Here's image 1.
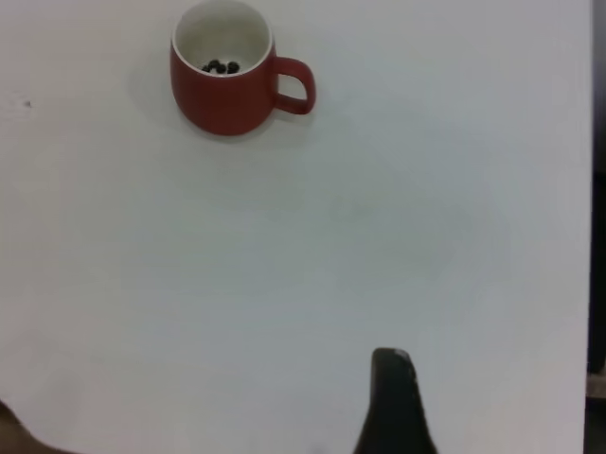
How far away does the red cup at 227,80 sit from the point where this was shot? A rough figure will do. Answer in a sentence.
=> The estimated depth of the red cup at 227,80 from the camera is 46 centimeters.
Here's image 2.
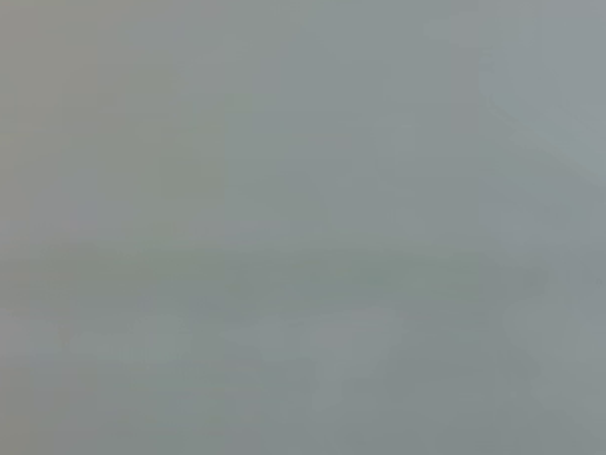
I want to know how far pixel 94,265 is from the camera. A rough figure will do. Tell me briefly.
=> Pixel 94,265 has a depth from the camera of 54 centimeters.
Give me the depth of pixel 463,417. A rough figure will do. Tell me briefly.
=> The camera depth at pixel 463,417 is 50 centimeters.
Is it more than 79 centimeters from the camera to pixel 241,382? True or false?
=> false
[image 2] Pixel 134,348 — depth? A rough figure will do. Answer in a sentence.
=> The estimated depth of pixel 134,348 from the camera is 52 centimeters.
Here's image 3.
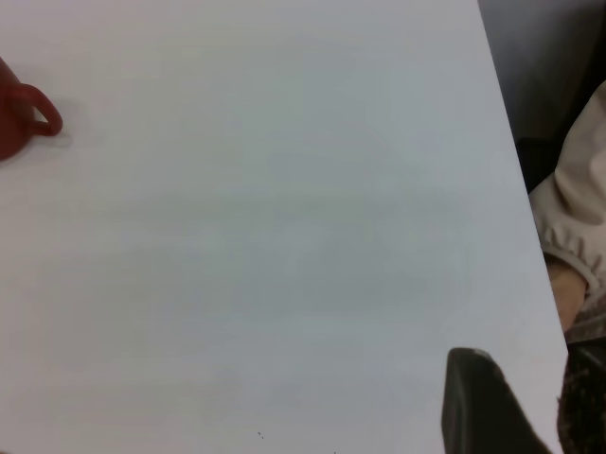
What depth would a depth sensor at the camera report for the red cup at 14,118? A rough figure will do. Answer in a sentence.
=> In camera coordinates, the red cup at 14,118 has a depth of 53 centimeters.
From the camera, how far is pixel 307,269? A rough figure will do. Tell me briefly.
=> Pixel 307,269 is at a depth of 51 centimeters.
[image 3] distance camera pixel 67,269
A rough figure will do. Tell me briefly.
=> From the lens, pixel 67,269 is about 51 centimeters away.
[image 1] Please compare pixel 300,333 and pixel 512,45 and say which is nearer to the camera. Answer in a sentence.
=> Looking at pixel 300,333 and pixel 512,45, the camera sits closer to pixel 300,333.
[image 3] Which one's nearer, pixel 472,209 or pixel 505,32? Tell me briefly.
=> Depth-wise, of pixel 472,209 and pixel 505,32, the nearer is pixel 472,209.
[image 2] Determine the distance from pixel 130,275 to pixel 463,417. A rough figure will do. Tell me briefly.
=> From pixel 130,275 to pixel 463,417 it is 16 centimeters.
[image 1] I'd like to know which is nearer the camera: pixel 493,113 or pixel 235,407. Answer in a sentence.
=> Between pixel 493,113 and pixel 235,407, the one closer to the camera is pixel 235,407.
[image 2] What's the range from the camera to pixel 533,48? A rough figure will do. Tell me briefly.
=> Looking through the camera, pixel 533,48 is about 60 centimeters away.
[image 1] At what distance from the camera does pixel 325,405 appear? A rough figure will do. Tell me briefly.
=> Pixel 325,405 lies at roughly 44 centimeters from the camera.
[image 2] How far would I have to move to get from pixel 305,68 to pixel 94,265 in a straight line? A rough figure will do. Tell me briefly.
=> The 3D distance between pixel 305,68 and pixel 94,265 comes to 15 centimeters.
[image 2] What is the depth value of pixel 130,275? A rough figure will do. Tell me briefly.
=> The image puts pixel 130,275 at a depth of 54 centimeters.
